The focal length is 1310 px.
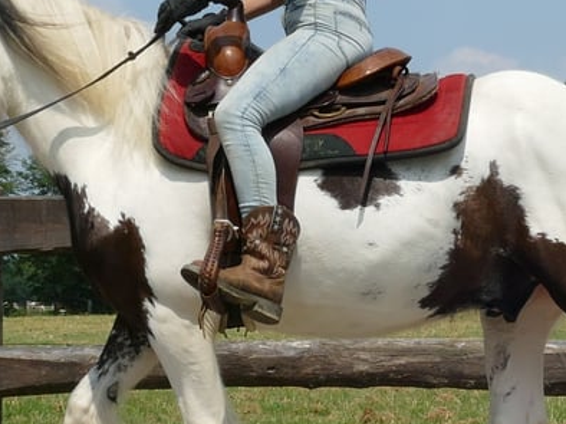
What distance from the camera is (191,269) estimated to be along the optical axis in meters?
5.00

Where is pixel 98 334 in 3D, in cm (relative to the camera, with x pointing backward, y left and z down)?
(-2717, 381, 253)

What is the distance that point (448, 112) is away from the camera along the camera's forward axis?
17.1ft

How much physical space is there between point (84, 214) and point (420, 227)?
4.46 feet

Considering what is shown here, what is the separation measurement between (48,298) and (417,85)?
57.9 metres

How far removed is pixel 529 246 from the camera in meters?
5.15

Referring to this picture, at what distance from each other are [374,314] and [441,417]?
667 cm

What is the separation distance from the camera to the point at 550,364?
7091mm

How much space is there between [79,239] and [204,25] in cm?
103

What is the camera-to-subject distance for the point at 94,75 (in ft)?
18.5

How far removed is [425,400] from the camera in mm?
13280

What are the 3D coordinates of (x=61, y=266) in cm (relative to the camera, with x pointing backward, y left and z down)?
(-5891, 991, 245)

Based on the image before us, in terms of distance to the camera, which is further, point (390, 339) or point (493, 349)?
point (390, 339)

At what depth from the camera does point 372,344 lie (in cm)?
718

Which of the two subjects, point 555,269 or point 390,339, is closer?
point 555,269

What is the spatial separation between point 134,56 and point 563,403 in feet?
27.1

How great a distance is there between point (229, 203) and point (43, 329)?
24.4 metres

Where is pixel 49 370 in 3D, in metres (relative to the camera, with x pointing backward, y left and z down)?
(-7.22, 1.28, 0.87)

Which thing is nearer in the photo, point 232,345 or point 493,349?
point 493,349

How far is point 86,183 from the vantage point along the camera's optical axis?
17.7ft

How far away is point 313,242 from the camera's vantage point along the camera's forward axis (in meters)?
5.13
